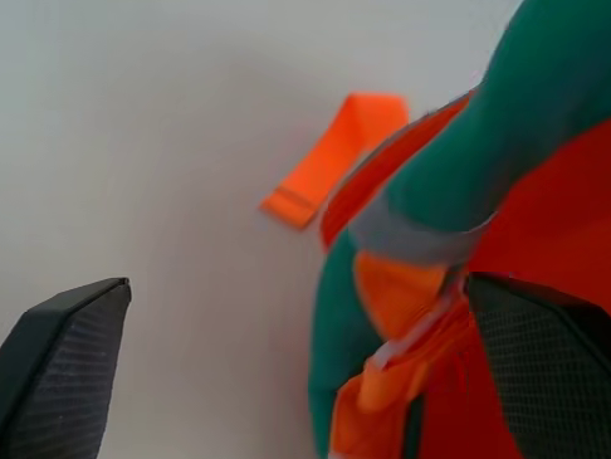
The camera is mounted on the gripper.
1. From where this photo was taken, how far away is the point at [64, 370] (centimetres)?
6.6
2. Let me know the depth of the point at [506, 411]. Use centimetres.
9.1
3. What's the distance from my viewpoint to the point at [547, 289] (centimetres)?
8.7
